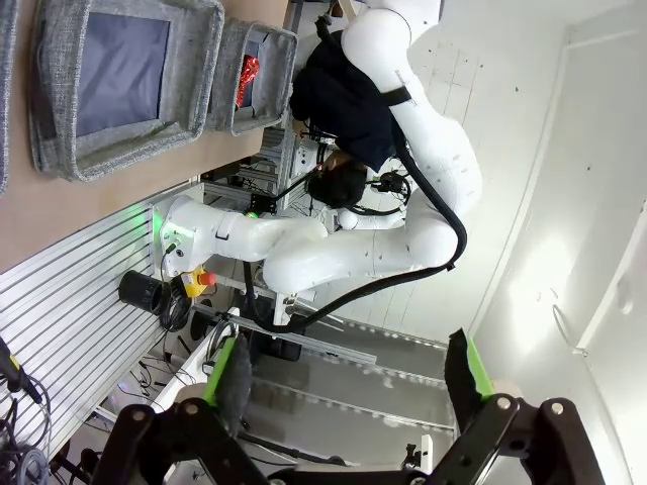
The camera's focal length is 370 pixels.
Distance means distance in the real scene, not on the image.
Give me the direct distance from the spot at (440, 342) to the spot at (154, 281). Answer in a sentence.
In the real scene, the spot at (440, 342) and the spot at (154, 281) are separated by 12.4 feet, point to point.
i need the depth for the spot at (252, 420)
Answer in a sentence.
The camera's distance to the spot at (252, 420) comes out to 9.2 feet.
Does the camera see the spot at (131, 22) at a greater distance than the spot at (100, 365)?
No.
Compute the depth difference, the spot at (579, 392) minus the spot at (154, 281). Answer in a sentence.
The distance from the camera to the spot at (579, 392) minus the distance to the spot at (154, 281) comes out to 3.1 feet.
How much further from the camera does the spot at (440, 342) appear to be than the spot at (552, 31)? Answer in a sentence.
The spot at (440, 342) is more remote from the camera than the spot at (552, 31) by 4.5 feet.
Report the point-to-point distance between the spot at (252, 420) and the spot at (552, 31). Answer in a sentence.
Taking depth into account, the spot at (252, 420) and the spot at (552, 31) are 14.9 feet apart.
